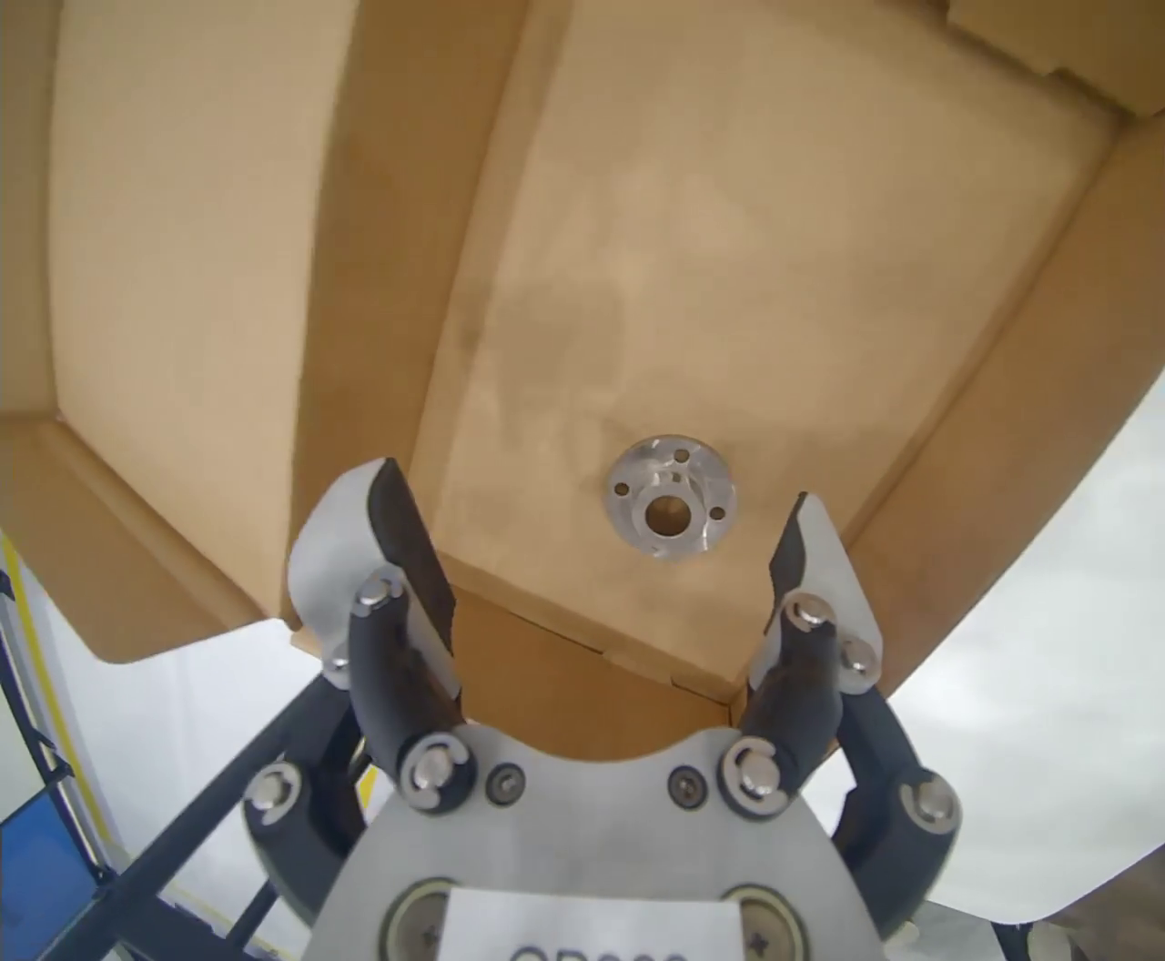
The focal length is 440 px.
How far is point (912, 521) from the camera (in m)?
0.156
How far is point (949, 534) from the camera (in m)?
0.138
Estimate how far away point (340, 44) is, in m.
0.101
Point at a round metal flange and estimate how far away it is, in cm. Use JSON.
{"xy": [667, 509], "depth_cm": 19.6}
